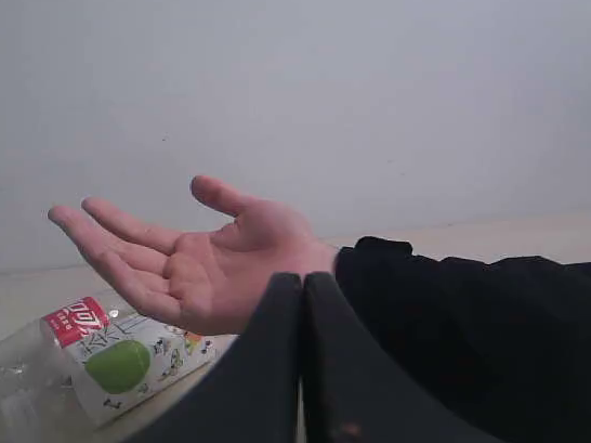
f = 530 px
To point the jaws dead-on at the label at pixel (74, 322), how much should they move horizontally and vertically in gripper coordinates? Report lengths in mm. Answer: Move 203 millimetres to the left and 232 millimetres down.
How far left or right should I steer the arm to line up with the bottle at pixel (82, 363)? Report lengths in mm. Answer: It comes to 168 millimetres to the left.
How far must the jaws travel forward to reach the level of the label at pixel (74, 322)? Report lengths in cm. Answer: About 31 centimetres.
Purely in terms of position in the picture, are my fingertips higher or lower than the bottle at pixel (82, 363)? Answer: The fingertips are higher in the picture.
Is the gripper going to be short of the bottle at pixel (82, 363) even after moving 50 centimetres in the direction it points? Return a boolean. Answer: False
